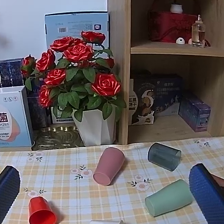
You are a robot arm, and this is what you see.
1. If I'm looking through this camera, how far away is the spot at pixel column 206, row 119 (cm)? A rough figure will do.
88 cm
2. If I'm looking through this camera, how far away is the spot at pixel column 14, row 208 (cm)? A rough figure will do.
47 cm
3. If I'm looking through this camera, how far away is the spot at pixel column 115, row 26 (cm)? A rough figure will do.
73 cm
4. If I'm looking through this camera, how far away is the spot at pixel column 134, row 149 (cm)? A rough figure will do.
74 cm
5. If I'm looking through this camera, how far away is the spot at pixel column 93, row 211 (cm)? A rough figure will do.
49 cm
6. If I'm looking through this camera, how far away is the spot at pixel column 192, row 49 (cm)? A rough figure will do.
64 cm
